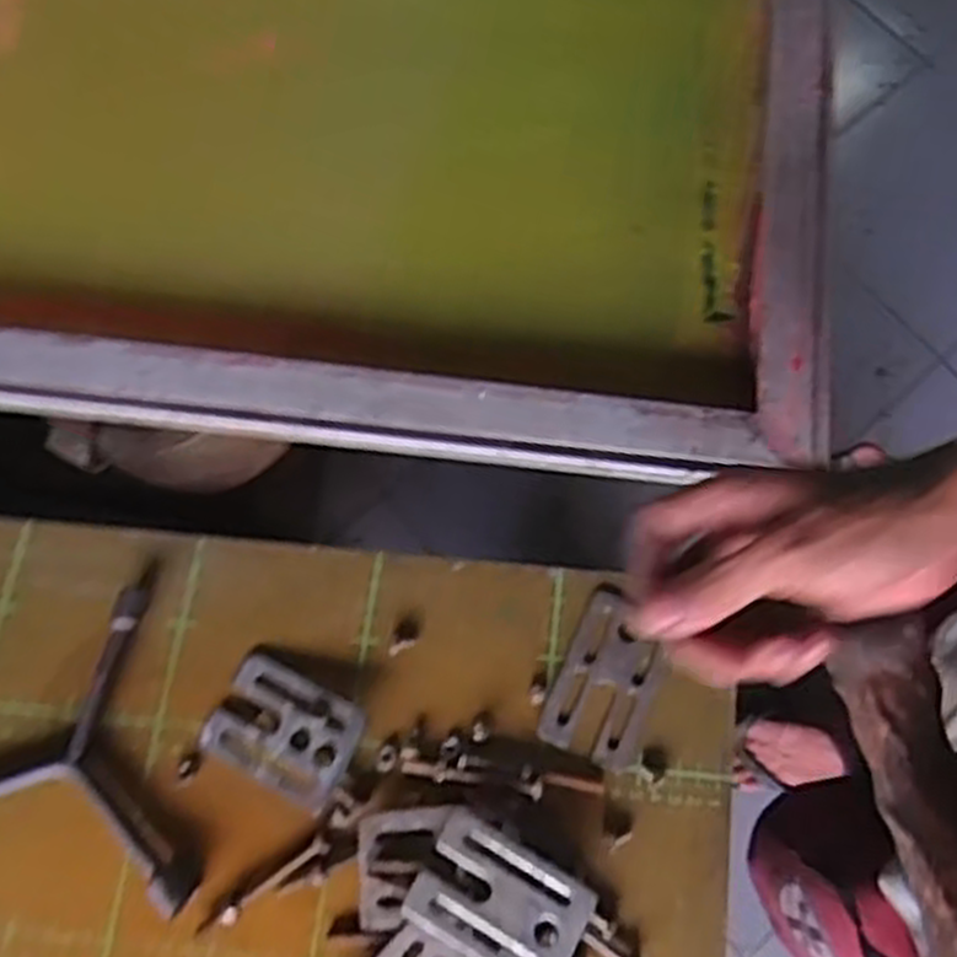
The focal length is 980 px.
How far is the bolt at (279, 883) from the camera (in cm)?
48.9
